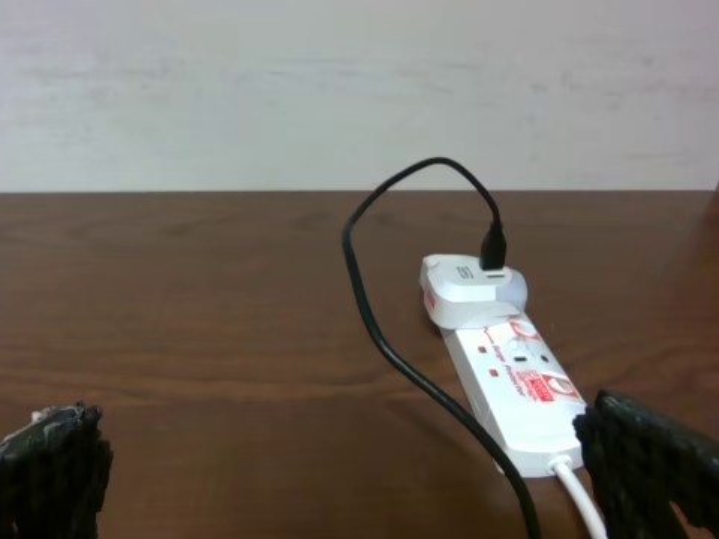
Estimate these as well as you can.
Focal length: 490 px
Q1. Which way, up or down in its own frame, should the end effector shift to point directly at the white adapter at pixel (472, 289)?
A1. down

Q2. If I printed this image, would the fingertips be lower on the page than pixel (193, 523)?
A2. no

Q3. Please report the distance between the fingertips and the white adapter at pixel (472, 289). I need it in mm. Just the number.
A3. 270

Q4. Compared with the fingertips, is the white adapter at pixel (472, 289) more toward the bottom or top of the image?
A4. top

